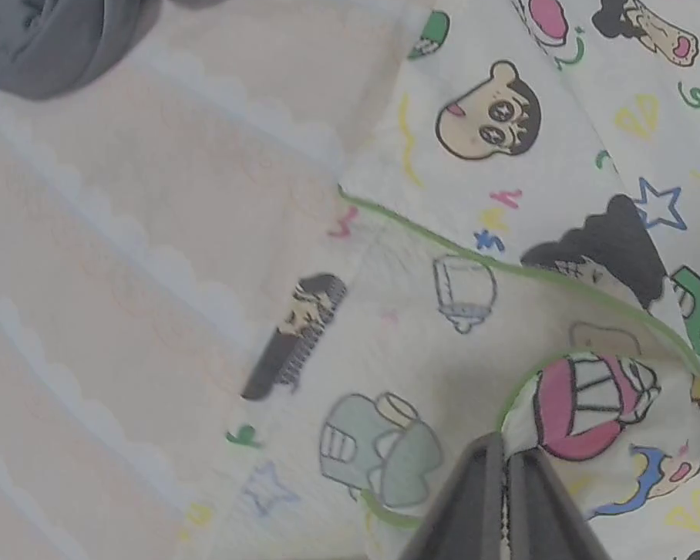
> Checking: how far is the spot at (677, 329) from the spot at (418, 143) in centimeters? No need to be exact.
13cm
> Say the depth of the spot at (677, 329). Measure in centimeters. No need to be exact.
12cm
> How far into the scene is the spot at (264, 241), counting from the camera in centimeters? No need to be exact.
17cm
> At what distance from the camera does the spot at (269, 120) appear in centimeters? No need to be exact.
18cm
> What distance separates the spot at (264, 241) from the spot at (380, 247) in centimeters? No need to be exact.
5cm
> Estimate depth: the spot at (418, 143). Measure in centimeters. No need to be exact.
15cm
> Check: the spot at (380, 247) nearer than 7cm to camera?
No
